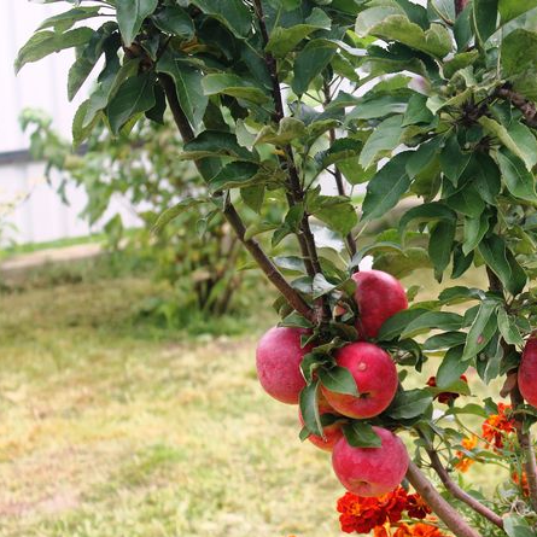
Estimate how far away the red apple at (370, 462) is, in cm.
182.8
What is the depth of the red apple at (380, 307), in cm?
184.7
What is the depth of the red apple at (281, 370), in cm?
181.5
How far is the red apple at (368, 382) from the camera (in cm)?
179.2
